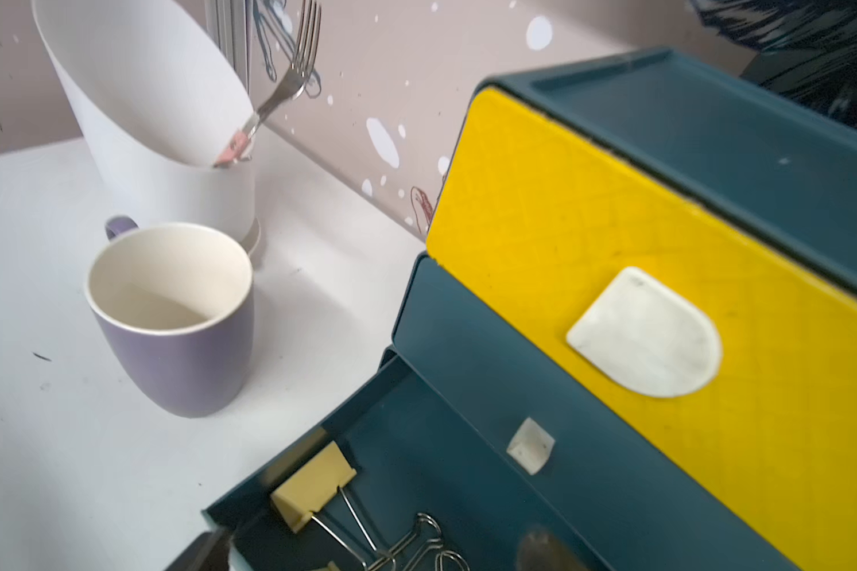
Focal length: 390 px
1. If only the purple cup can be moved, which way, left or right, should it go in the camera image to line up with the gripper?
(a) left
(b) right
(b) right
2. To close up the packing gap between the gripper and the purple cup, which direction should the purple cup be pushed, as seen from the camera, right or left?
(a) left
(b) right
(b) right
